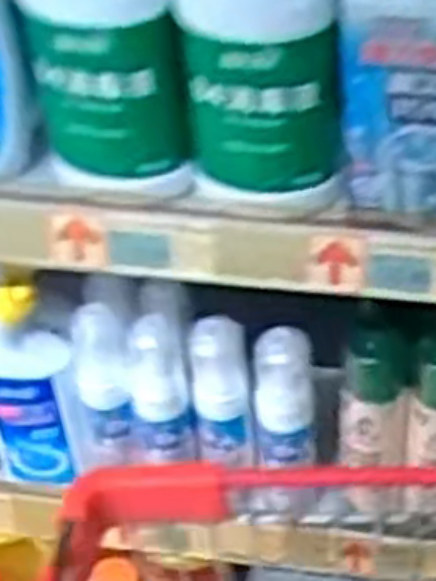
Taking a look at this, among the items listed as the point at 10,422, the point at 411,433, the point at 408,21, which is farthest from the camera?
the point at 10,422

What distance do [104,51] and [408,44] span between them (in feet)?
0.552

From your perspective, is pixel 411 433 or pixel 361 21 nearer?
pixel 361 21

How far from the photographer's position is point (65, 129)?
67.9 centimetres

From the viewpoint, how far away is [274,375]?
2.681 ft

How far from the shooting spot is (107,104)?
2.153 feet

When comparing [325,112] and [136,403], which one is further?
[136,403]

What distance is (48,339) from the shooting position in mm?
864

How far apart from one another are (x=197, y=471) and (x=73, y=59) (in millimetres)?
237

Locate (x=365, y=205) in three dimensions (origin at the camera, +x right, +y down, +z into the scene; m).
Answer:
(0.088, -0.051, 0.664)

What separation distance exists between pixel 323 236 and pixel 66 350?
0.864 feet

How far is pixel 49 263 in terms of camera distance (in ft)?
2.415

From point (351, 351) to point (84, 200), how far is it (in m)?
0.223

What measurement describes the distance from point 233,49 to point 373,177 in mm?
110

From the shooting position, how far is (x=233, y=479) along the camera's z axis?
589 mm

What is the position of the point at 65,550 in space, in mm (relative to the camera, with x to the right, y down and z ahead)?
(-77, 131, 567)

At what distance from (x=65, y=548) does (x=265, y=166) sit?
24.9cm

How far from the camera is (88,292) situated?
2.791 ft

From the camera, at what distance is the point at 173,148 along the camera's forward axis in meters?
0.674

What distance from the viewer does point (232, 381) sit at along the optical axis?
0.854 metres

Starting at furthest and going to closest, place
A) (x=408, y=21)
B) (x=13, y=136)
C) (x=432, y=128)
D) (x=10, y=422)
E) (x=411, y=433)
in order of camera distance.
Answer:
(x=10, y=422)
(x=411, y=433)
(x=13, y=136)
(x=432, y=128)
(x=408, y=21)

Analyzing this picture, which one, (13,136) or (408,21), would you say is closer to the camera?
(408,21)

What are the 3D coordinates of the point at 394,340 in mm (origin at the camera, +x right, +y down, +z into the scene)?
(127, 36, 795)
